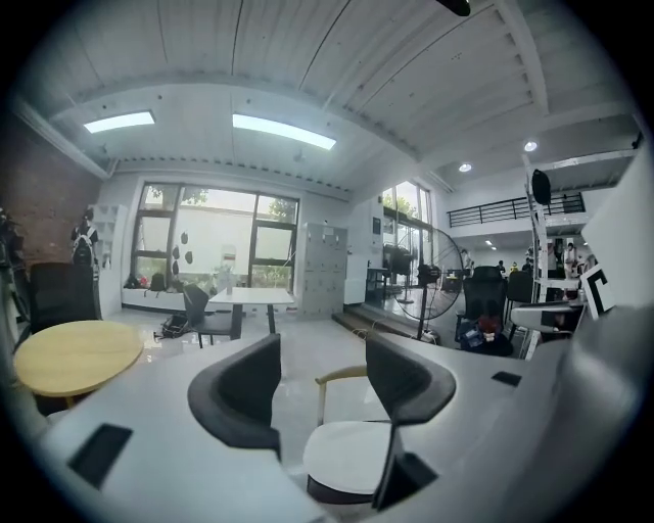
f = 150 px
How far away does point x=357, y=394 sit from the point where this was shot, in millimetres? That's 1076 millimetres.
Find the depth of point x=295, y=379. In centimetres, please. Estimated at 124.7 centimetres.
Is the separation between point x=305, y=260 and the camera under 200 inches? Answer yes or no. yes
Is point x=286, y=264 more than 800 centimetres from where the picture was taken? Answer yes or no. no
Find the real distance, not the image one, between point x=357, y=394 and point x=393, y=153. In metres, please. About 3.256 metres apart.
